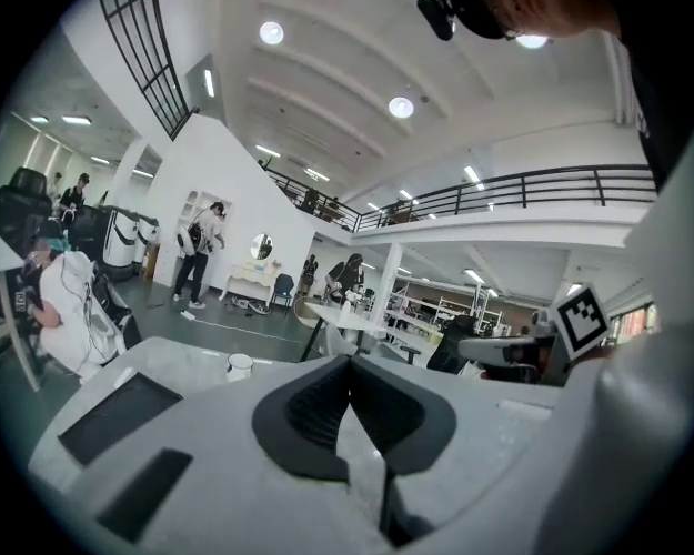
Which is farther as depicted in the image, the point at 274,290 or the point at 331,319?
the point at 274,290

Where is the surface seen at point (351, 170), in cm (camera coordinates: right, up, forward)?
(20.1, 502.5, 700.9)

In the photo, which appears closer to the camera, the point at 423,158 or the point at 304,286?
the point at 423,158

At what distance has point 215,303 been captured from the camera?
2565 mm

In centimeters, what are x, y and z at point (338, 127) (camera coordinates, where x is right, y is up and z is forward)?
(-32.9, 534.9, 470.9)

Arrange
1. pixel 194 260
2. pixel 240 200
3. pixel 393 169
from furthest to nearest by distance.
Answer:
pixel 393 169 → pixel 240 200 → pixel 194 260

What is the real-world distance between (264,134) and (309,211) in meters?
4.37

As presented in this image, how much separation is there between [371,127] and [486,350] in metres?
7.07

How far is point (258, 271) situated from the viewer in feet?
10.64

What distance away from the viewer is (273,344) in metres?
2.15

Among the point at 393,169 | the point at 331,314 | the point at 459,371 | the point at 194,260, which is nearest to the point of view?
the point at 459,371

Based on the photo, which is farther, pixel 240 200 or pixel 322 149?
pixel 322 149

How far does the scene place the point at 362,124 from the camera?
15.256 feet

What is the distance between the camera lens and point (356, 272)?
2.29 metres

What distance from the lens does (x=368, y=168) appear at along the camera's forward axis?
655.5 cm

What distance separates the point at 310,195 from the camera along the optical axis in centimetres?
549.9

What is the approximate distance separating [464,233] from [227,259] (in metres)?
4.61

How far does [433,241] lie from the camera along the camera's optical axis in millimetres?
3085

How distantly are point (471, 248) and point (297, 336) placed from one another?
3918 millimetres

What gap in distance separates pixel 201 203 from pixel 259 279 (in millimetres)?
1979

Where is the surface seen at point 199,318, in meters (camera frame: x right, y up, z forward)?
(-2.085, -0.585, 1.892)

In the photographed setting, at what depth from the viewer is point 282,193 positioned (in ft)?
11.34

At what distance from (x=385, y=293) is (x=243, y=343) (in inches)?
120.16
